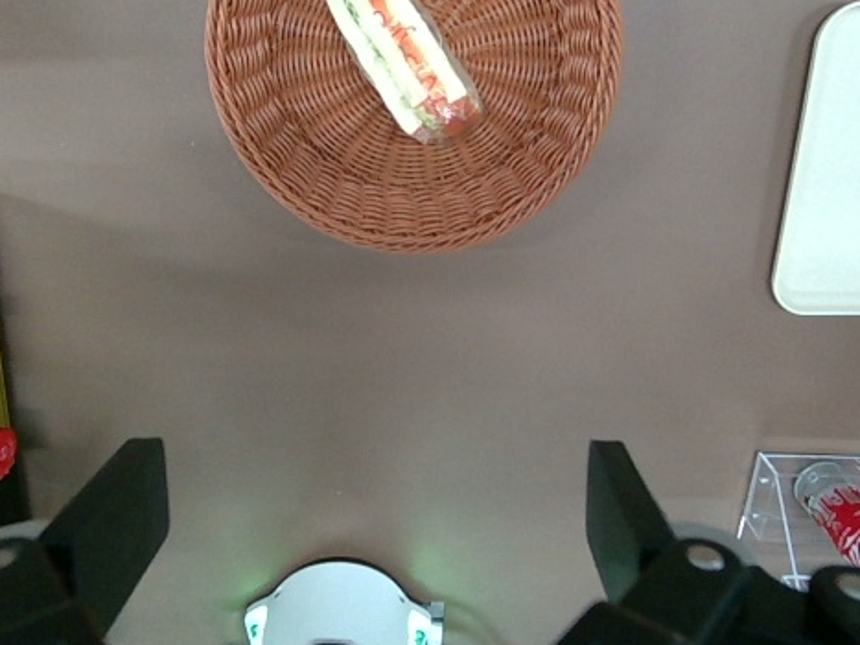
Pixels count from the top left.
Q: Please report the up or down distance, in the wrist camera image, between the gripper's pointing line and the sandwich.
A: up 4.4 inches
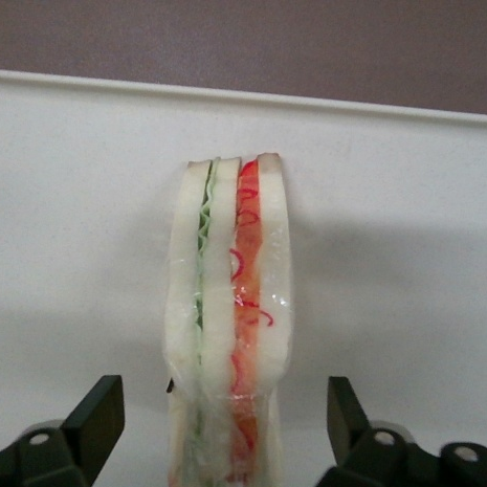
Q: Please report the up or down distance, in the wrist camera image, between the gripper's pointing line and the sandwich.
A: up 1.3 inches
